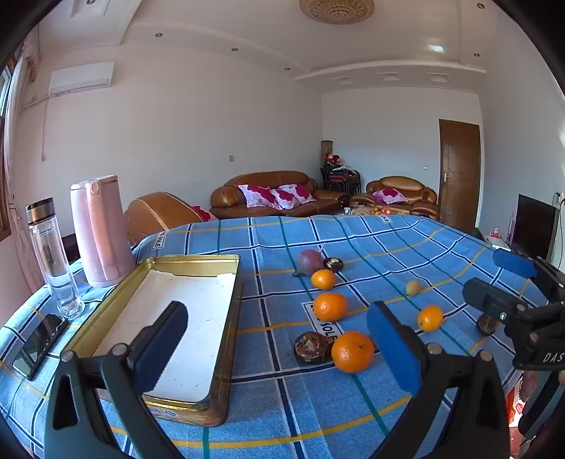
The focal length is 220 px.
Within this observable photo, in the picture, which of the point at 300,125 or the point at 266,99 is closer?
the point at 266,99

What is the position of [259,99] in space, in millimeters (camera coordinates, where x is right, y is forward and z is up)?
(-270, 2976, 2331)

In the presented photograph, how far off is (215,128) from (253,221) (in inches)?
104.43

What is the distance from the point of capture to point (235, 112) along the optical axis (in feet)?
8.966

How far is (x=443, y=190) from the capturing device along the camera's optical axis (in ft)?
10.416

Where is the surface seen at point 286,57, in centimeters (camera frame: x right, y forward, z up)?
(16.8, 257.0, 299.4)

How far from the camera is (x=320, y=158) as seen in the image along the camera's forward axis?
175.45 inches

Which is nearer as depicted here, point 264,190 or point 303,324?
point 303,324

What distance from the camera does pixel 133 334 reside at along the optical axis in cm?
23.5

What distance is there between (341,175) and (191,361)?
4.163m

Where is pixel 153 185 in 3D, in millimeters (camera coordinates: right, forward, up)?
(-1447, 2186, 658)

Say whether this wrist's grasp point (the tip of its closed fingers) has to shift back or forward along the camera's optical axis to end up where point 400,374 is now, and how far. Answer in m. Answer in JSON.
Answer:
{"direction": "back", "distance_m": 0.066}

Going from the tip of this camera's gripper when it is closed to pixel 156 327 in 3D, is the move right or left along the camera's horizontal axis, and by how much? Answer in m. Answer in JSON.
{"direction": "left", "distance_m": 0.052}

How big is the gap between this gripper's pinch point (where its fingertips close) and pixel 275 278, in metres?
0.273

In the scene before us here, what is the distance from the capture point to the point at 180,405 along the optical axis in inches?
4.67

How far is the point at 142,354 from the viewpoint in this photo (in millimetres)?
61

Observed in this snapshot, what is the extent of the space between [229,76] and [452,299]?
3.507 metres

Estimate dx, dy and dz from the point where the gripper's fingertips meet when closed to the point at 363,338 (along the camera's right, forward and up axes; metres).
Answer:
(0.092, 0.065, -0.067)

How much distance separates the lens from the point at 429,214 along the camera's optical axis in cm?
275.9

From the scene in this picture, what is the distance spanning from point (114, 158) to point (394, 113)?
4690mm

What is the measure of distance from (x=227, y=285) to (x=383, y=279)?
288mm

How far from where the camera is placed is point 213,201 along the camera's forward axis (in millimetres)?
2740

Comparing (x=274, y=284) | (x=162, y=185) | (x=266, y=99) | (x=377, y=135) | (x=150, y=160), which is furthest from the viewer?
(x=377, y=135)

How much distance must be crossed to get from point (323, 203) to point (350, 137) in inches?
79.78

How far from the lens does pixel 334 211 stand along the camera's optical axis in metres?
3.256

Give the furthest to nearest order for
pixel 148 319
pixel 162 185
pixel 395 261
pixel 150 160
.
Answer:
pixel 162 185 → pixel 150 160 → pixel 395 261 → pixel 148 319

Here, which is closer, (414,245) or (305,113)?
(414,245)
